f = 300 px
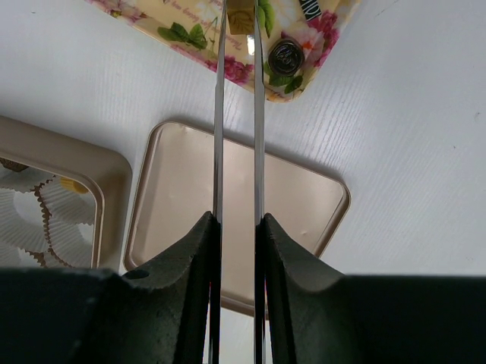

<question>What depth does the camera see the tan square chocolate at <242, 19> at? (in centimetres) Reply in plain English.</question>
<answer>I'd estimate 21.0 cm.</answer>
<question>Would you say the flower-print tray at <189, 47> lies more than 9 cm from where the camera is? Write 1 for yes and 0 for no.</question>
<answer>1</answer>
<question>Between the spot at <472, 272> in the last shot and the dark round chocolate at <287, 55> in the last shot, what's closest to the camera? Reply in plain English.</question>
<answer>The dark round chocolate at <287, 55> in the last shot.</answer>
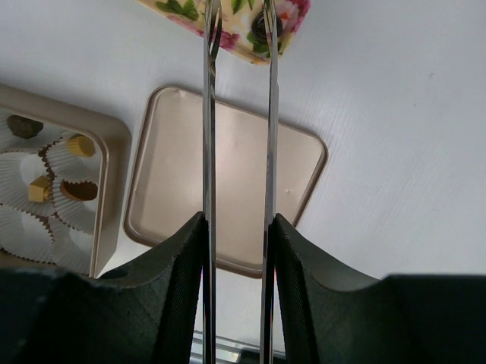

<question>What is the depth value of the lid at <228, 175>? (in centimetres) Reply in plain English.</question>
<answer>I'd say 32.0 cm.</answer>
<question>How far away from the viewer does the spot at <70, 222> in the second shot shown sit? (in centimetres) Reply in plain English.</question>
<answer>Somewhere near 31.6 cm.</answer>
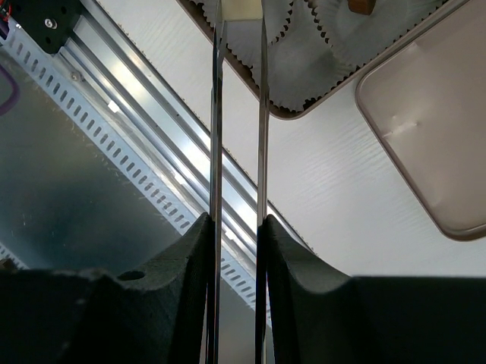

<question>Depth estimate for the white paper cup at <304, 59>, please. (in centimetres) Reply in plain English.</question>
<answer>That's 24.2 cm.</answer>
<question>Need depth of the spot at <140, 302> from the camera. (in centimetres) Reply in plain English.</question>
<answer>Around 4.5 cm.</answer>
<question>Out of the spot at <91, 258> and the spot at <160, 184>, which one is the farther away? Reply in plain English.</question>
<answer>The spot at <91, 258> is the farther one.</answer>
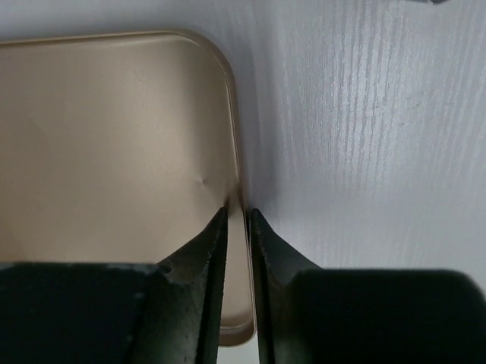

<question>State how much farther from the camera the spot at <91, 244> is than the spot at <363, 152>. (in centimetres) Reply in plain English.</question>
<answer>Just about 4.3 cm.</answer>
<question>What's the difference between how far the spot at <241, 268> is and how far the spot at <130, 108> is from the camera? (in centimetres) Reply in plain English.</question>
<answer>by 4.0 cm</answer>
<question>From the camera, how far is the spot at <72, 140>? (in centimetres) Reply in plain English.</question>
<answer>Depth: 13.8 cm.</answer>
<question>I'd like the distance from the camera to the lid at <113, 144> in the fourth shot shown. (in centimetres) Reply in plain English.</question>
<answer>13.6 cm or so.</answer>
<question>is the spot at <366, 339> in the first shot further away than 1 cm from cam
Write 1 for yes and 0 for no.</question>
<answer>1</answer>
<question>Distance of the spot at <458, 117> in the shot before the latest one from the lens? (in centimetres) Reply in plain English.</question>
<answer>Depth: 23.8 cm.</answer>
